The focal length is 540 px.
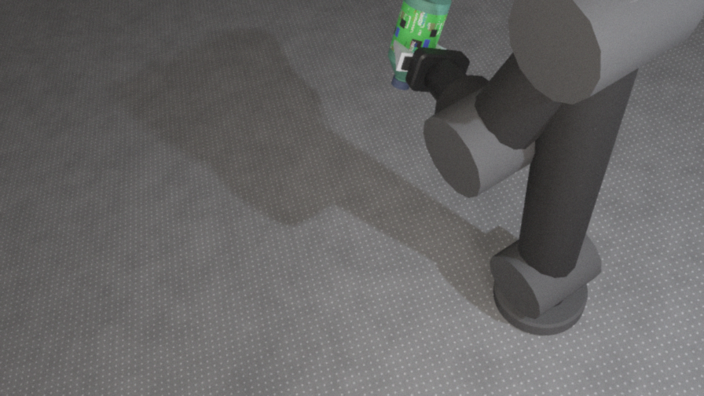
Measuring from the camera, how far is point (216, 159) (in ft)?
3.981

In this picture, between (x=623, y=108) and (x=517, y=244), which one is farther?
(x=517, y=244)

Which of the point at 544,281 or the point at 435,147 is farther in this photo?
the point at 544,281

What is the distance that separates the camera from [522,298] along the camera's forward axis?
2.600 feet

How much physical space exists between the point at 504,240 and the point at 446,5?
0.424 metres

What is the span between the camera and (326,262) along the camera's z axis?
0.992 meters

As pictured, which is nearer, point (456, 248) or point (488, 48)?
point (456, 248)

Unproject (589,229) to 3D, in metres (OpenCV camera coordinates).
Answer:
(0.418, 0.055, 0.945)

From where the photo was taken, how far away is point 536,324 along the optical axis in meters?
0.818

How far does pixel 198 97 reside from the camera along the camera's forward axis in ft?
4.496

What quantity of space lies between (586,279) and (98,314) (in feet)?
2.789

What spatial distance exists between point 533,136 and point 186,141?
2.984ft

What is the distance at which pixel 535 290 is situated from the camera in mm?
749

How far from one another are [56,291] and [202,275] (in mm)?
301

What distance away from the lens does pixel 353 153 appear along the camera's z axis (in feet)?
3.788

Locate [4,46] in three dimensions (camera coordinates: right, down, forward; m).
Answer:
(-1.101, -0.479, 1.700)

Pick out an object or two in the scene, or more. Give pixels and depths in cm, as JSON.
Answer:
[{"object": "bottle", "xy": [417, 31], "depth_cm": 77.1}]

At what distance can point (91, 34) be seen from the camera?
5.434 feet
